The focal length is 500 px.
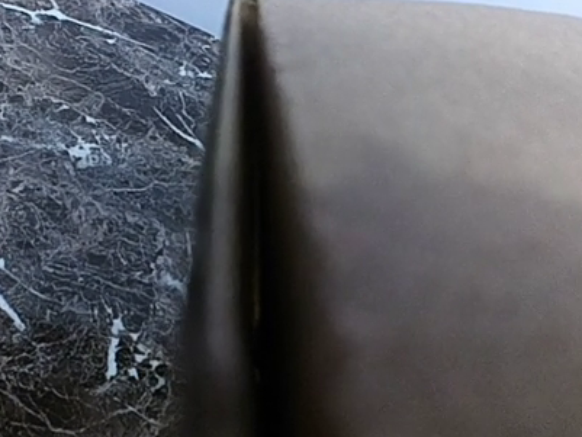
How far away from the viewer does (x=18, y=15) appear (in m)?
0.355

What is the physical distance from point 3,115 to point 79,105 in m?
0.066

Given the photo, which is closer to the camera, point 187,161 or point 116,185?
point 116,185

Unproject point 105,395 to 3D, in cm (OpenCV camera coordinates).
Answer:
(-9.9, 9.6, 24.5)

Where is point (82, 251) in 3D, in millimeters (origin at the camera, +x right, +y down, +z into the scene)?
(-127, 21, 285)

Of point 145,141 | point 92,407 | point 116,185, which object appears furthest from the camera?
point 145,141

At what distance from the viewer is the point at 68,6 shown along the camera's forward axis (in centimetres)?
40.5

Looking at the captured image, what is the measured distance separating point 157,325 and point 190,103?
0.743 feet

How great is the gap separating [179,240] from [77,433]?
0.516 ft

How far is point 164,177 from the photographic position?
1.206 feet

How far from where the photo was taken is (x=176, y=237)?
1.129 ft

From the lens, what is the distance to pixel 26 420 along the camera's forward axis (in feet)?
0.685

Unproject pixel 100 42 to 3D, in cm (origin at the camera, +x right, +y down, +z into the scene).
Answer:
(-16.9, -15.8, 40.5)

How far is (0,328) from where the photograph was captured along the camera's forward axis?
0.739ft

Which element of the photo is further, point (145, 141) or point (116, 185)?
point (145, 141)

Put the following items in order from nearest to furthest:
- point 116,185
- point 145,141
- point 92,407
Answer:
point 92,407 → point 116,185 → point 145,141

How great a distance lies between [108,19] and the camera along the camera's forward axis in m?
0.432

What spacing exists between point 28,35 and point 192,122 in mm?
163

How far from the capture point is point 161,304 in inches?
12.00

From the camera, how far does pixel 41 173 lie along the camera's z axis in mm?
295

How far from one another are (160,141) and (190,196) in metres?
0.054

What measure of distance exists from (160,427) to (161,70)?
12.63 inches
